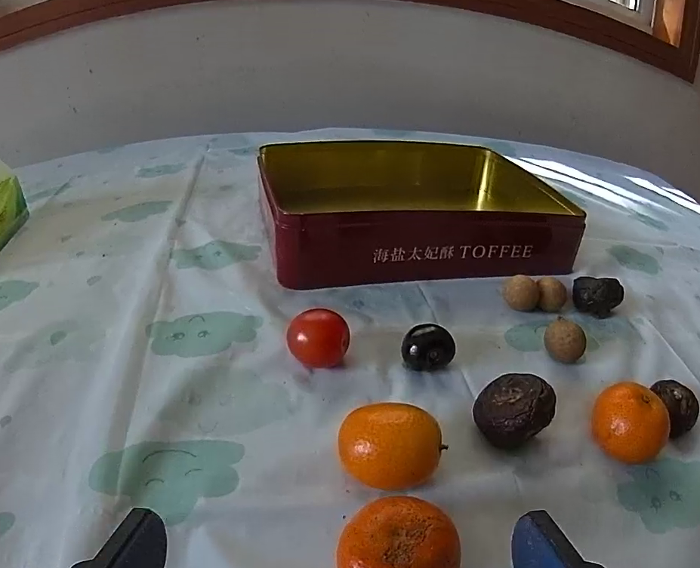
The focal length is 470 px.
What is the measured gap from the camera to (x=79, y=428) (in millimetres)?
189

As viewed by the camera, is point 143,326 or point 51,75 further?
point 51,75

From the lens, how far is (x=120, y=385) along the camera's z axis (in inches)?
8.47

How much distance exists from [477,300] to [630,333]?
0.378 ft

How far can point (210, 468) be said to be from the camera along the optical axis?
178mm

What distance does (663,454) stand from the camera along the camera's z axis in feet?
0.635

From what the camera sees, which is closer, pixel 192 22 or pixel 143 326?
pixel 143 326

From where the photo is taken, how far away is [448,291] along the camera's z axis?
305 millimetres

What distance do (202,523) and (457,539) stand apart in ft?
0.316

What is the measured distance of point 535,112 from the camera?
2.616 ft

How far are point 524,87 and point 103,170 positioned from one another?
2.321 ft

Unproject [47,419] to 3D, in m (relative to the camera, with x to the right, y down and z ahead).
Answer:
(-0.154, 0.061, 0.192)

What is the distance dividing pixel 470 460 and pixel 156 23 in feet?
2.565

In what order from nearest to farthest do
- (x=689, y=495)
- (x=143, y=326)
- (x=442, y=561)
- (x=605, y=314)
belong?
(x=442, y=561)
(x=689, y=495)
(x=143, y=326)
(x=605, y=314)

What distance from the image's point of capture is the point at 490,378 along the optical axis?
236 mm

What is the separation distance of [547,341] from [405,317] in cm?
8.5

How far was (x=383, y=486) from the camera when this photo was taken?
0.536 ft

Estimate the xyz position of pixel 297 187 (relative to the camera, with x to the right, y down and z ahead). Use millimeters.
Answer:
(-50, -95, 442)

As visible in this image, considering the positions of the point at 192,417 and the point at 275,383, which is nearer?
the point at 192,417

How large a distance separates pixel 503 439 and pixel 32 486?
214mm

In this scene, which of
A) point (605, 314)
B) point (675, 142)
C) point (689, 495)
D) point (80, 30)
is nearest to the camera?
point (689, 495)

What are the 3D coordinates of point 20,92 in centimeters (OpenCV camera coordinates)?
(-57.5, -38.7, 63.6)

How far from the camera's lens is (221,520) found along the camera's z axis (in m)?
0.156
